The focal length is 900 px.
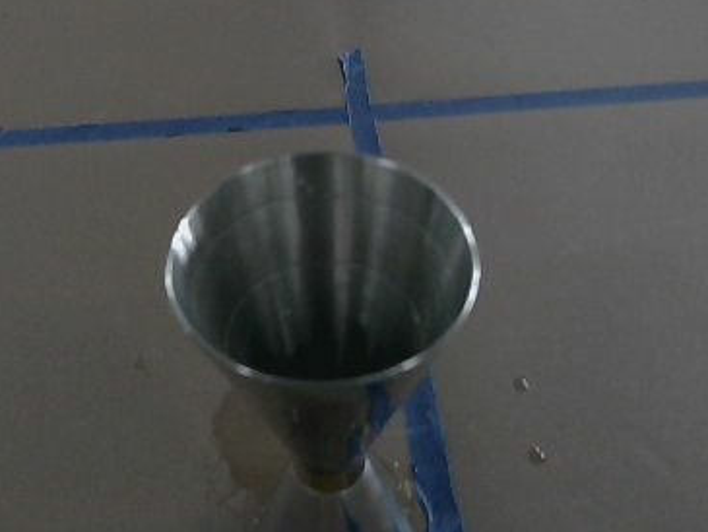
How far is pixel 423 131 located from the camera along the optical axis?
0.33 m

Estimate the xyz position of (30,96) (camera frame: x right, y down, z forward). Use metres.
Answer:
(-0.125, -0.066, 0.345)

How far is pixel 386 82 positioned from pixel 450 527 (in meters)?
0.18

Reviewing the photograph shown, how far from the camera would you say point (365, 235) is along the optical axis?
0.528ft

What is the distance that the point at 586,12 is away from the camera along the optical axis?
38.3cm

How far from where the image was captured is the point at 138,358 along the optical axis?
0.875 feet

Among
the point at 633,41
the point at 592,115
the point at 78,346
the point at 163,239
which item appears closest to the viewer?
the point at 78,346

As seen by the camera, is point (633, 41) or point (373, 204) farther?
point (633, 41)

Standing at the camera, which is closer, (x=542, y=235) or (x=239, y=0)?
(x=542, y=235)

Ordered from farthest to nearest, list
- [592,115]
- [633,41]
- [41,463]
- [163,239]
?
[633,41], [592,115], [163,239], [41,463]

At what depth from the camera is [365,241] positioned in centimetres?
16.2

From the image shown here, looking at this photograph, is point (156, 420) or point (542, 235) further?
point (542, 235)

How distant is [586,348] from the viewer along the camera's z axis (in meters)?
0.27

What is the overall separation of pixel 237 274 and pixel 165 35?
0.24 metres

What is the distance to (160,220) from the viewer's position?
0.993 feet

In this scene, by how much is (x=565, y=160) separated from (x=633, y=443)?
0.11 meters

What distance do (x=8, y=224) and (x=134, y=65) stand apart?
92mm

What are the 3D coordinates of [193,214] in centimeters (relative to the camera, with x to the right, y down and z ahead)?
(-2.6, -0.8, 14.8)

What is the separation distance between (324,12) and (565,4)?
0.346 feet

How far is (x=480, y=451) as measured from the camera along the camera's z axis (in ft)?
0.81

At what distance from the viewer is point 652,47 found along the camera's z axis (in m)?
0.37

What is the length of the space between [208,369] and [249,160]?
0.09 meters

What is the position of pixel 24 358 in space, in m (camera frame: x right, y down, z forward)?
(-0.096, 0.027, 0.267)
